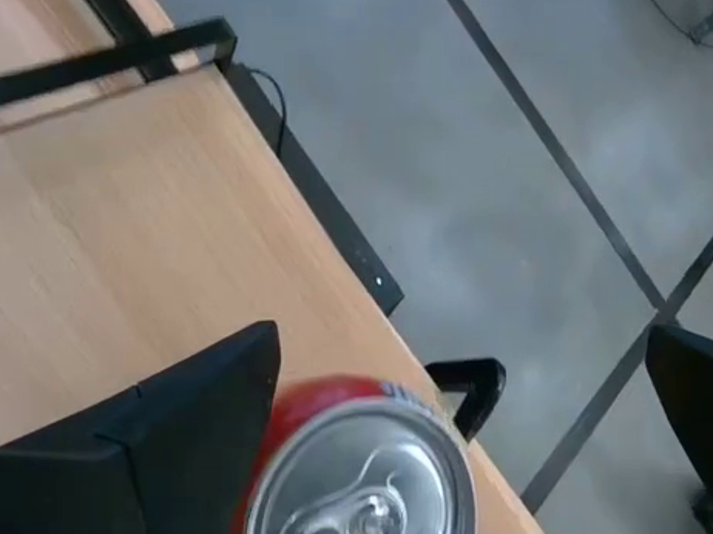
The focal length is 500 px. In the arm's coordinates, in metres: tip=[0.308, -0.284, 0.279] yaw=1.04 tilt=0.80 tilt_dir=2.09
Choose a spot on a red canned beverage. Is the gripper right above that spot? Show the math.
Red canned beverage: at (363, 473)
Going straight down, the gripper lands at: (314, 380)
Offset right in the image: about -0.019 m (measured parallel to the ground, though from here the point appears right of the landing spot)
Offset up in the image: about -0.027 m
Image right, in the arm's axes = (cos(yaw), sin(yaw)) = (cos(1.04), sin(1.04)) = (0.506, 0.862)
Image up, in the arm's axes = (-sin(yaw), cos(yaw)) = (-0.862, 0.506)
Move = offset right * image right + offset up * image up = -0.019 * (0.506, 0.862) + (-0.027) * (-0.862, 0.506) = (0.014, -0.030) m
Goal = tip + move = (0.308, -0.284) + (0.014, -0.030) = (0.322, -0.314) m
Length of the move = sqrt(0.014^2 + (-0.030)^2) = 0.033 m
Lined up (within 0.02 m)? 0.033 >= 0.02, so no
